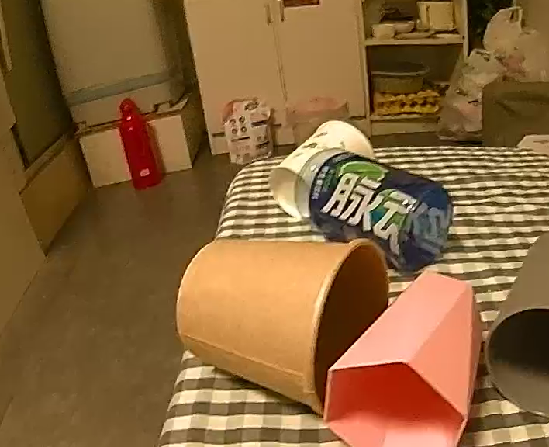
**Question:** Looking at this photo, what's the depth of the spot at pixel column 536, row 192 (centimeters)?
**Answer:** 43.9 cm

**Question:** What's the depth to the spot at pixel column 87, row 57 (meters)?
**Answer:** 1.828 m

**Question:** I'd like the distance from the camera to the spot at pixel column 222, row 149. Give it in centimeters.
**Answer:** 214.5 cm

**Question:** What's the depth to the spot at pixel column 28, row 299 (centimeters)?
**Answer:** 135.4 cm

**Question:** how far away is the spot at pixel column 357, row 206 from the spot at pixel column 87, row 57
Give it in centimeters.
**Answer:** 185.0 cm

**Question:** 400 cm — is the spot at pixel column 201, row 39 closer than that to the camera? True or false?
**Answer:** true

